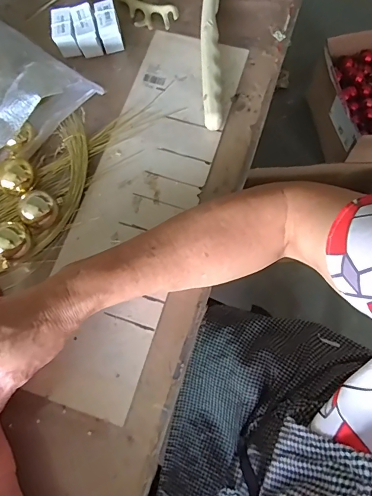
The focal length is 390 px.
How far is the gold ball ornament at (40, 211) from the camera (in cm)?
37.1
